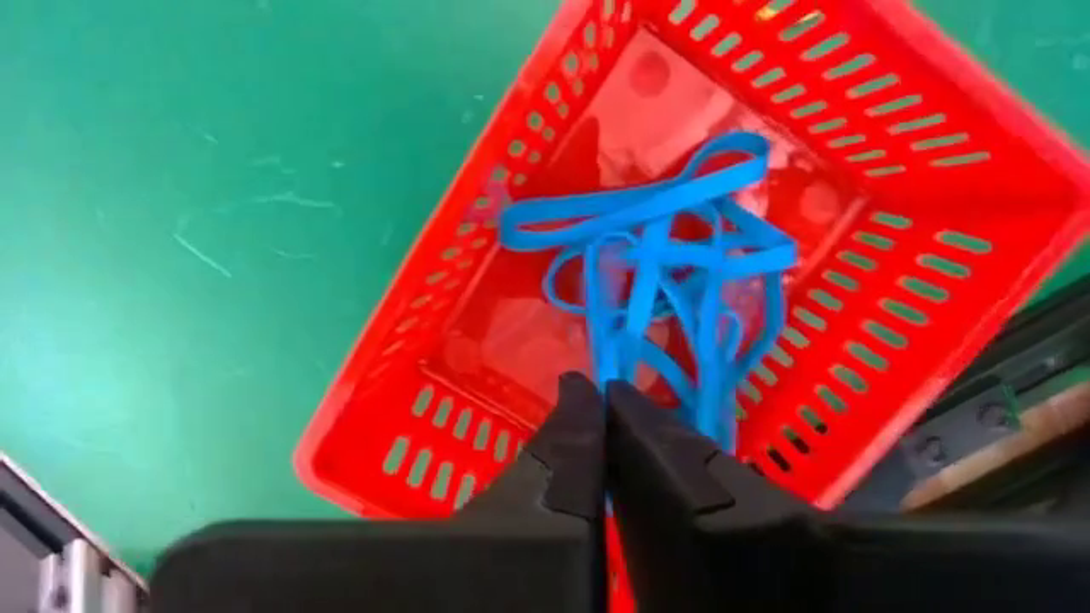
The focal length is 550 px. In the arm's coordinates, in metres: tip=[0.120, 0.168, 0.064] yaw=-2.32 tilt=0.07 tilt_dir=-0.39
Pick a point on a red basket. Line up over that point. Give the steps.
Red basket: pixel (820, 208)
Where the gripper would land: (593, 322)
Offset right in the picture ~ 0.068 m
Offset up in the picture ~ 0.030 m
Picture right, in the arm's axes = (cos(yaw), sin(yaw)) = (cos(-2.32), sin(-2.32)) = (-0.681, -0.732)
Picture up, in the arm's axes = (-sin(yaw), cos(yaw)) = (0.732, -0.681)
Move = offset right * picture right + offset up * picture up = 0.068 * (-0.681, -0.732) + 0.030 * (0.732, -0.681) = (-0.024, -0.070) m
New position = tip + move = (0.120, 0.168) + (-0.024, -0.070) = (0.096, 0.098) m
Distance to move = sqrt((-0.024)**2 + (-0.070)**2) = 0.074 m
Lined up before the move (within 0.02 m)? 0.074 >= 0.02, so no
